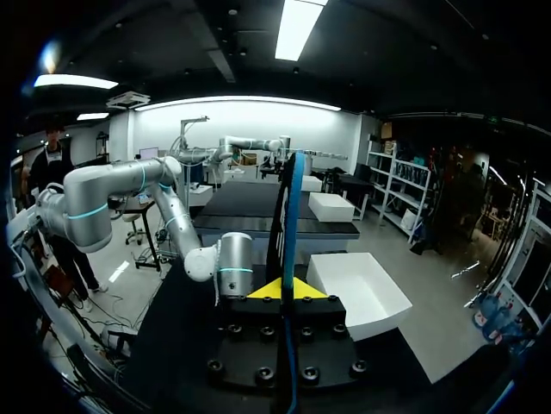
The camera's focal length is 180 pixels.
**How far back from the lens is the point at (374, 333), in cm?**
Roughly 48.7 cm.

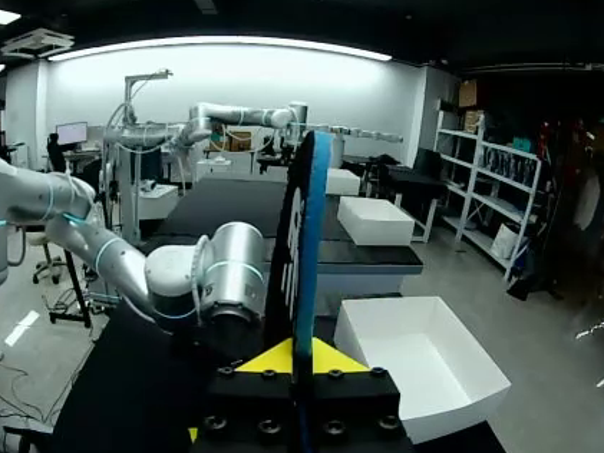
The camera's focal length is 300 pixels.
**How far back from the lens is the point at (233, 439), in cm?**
Roughly 6.1 cm.

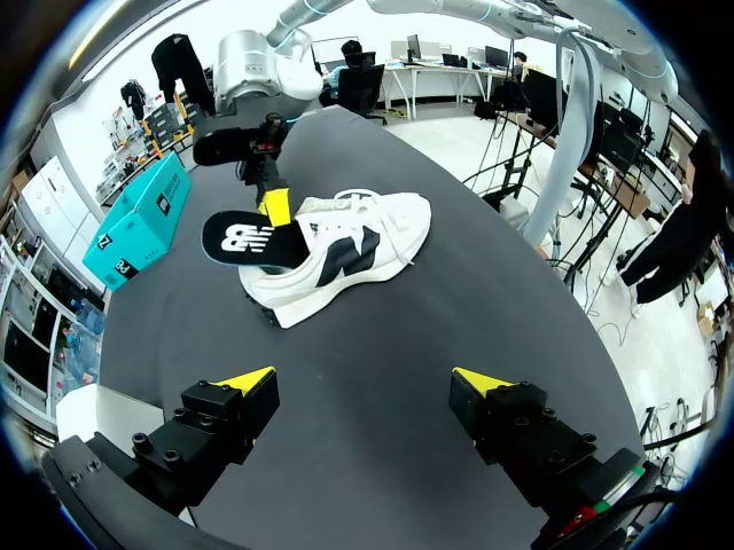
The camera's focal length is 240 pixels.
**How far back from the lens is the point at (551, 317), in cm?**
Roughly 26.9 cm.

